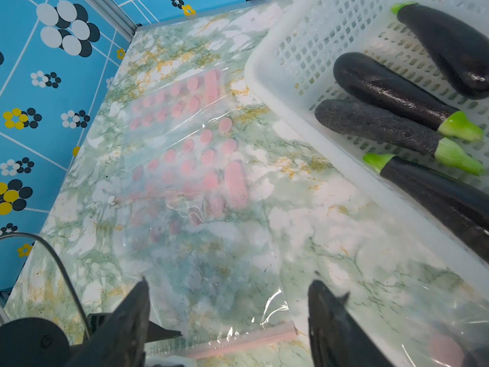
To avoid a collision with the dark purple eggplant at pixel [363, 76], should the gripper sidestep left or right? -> left
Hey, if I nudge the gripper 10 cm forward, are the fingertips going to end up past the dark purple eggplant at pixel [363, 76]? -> nope
